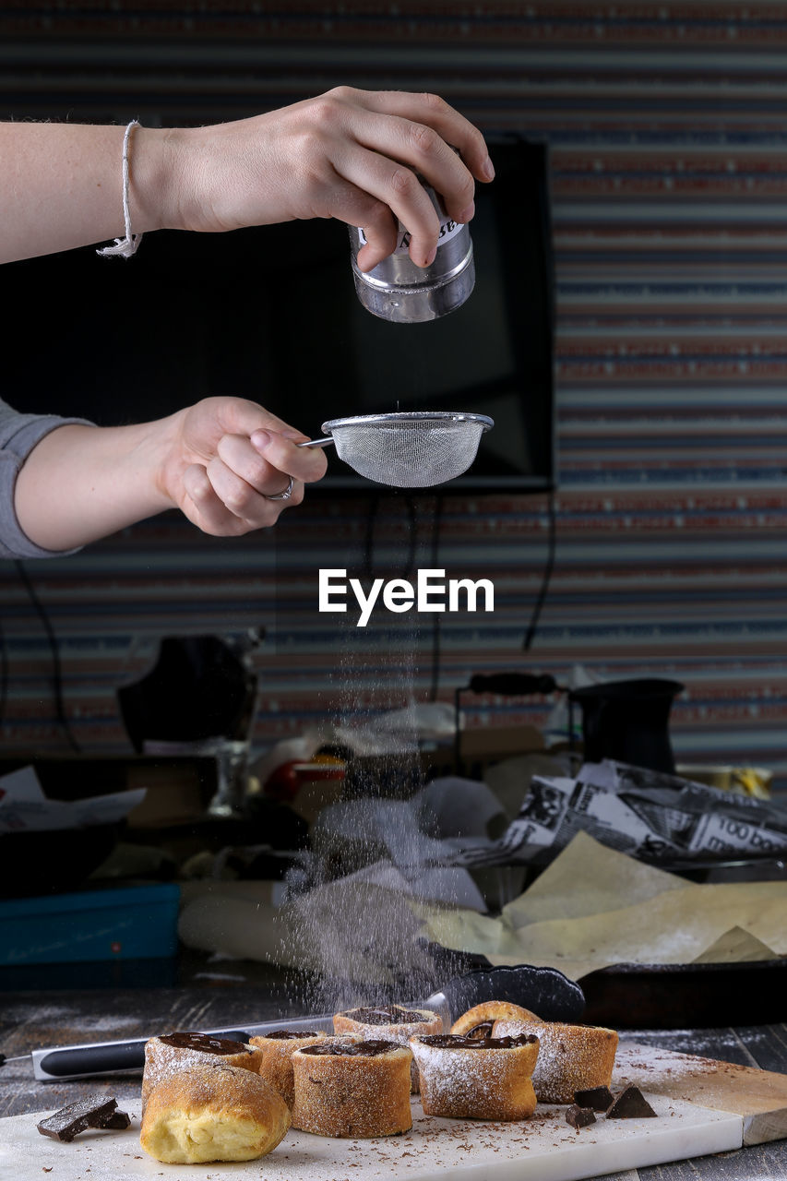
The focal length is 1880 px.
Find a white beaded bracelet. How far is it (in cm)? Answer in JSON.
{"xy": [130, 237], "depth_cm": 91.7}
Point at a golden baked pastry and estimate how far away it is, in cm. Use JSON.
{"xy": [213, 1116], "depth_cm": 84.7}
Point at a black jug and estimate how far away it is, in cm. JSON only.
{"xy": [629, 721], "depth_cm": 146.2}
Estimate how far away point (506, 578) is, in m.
1.478
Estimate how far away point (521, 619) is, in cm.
146.6
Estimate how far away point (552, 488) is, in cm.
150.4
